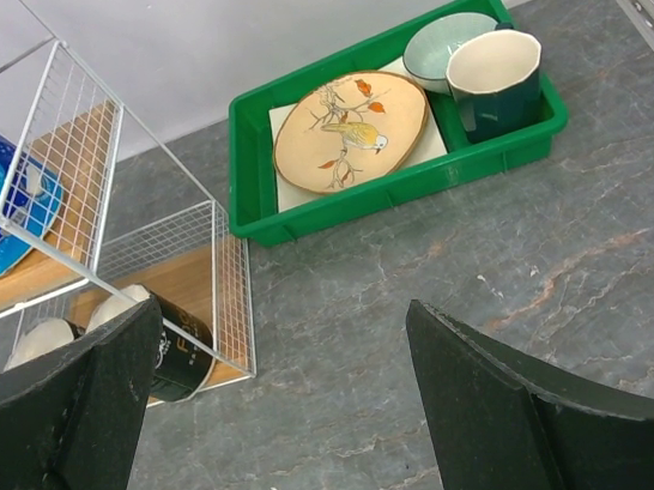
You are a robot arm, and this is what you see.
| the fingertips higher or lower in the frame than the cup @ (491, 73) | lower |
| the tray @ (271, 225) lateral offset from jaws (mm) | 16 left |
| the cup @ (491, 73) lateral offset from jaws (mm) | 200 right |
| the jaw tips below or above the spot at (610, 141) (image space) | below |
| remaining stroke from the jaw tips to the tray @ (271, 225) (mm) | 281 |
